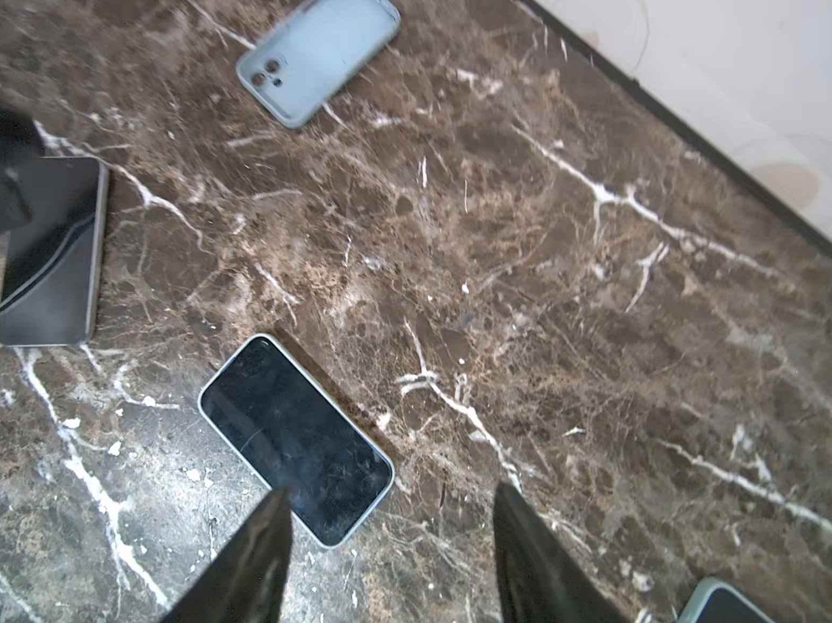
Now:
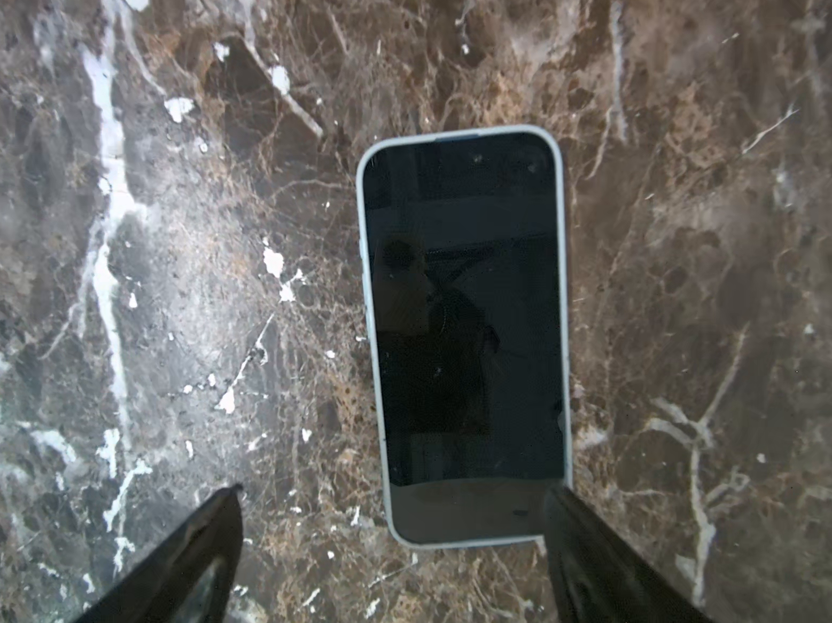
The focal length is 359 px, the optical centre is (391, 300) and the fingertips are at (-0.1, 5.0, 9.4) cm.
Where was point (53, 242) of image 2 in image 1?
[93, 555]
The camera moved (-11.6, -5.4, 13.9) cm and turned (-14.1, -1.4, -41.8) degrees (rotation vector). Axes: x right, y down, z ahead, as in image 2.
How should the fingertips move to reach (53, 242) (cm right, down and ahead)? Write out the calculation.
Same point in image 1: (93, 555)
Lens distortion: small, but non-square pixels can throw off triangulation
Depth ≈ 13.8 cm
Right of the camera = (x - centre x) * depth / focal length = (53 - 391) * 13.8 / 359 = -13.0 cm
Down from the camera = (y - centre y) * depth / focal length = (242 - 300) * 13.8 / 359 = -2.2 cm
From the fingertips = (right, down, depth) - fingertips = (-13.0, -2.2, 13.8) - (-0.1, 5.0, 9.4) = (-12.9, -7.2, 4.4) cm
Between the fingers? no
